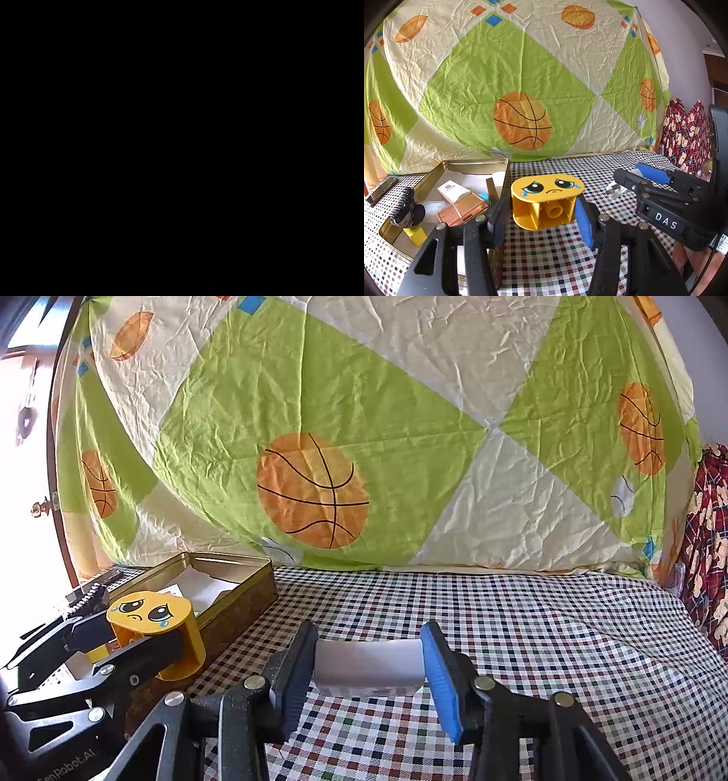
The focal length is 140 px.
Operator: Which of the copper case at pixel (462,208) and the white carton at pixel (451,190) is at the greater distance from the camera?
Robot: The white carton is the more distant one.
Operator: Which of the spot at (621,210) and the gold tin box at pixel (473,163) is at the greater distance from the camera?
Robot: The gold tin box at pixel (473,163) is the more distant one.
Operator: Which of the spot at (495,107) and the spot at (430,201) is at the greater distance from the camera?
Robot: The spot at (495,107) is the more distant one.
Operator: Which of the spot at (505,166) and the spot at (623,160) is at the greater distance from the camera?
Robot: The spot at (623,160) is the more distant one.
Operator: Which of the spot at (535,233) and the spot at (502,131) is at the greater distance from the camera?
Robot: The spot at (502,131) is the more distant one.
